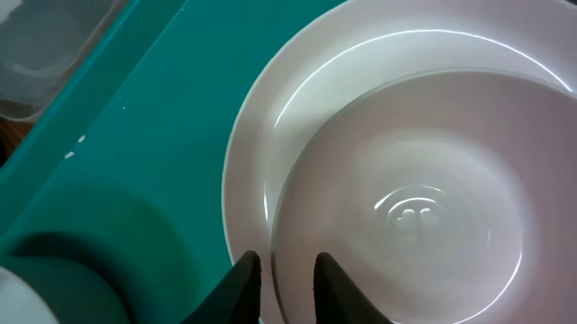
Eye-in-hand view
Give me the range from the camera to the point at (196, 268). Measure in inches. Approximately 6.1 in.
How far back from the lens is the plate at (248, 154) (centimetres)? Approximately 13.8 cm.
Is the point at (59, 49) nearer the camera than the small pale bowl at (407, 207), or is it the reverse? The small pale bowl at (407, 207).
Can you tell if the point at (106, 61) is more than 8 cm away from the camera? Yes.
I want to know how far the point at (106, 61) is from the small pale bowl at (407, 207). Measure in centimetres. Approximately 17.3 cm.
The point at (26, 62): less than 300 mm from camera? Yes.
